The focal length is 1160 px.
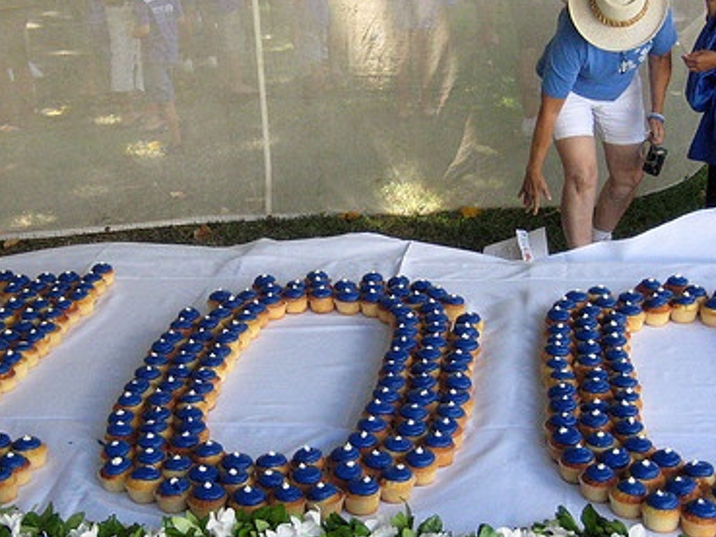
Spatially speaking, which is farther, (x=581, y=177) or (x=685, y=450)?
(x=581, y=177)

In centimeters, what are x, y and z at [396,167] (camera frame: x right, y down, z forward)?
(21, -54, 632)

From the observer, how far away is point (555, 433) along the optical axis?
2714 mm

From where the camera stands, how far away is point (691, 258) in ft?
12.4

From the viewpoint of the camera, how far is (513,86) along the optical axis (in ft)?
19.8

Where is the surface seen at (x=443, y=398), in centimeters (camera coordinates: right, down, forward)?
(22, 33, 296)

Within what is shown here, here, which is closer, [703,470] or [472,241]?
[703,470]

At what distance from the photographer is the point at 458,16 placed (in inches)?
234

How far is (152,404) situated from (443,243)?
3.21m

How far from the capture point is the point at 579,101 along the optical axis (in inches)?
190

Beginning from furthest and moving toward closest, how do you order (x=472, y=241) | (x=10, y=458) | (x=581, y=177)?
(x=472, y=241) > (x=581, y=177) > (x=10, y=458)

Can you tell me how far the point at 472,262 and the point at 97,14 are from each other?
302 cm

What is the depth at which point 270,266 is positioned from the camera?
3.99m

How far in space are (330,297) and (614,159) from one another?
195cm

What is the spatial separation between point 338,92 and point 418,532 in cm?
406

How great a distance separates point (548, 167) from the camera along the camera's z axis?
6.19 metres

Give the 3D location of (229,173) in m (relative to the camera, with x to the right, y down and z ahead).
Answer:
(-0.71, -0.52, 6.38)

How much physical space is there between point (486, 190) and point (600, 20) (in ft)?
6.07

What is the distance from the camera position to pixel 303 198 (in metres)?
6.42

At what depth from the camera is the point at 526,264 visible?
3801mm

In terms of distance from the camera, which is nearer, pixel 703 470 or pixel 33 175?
pixel 703 470

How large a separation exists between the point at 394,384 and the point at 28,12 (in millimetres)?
3847

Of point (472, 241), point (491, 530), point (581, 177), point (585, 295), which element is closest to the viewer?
point (491, 530)
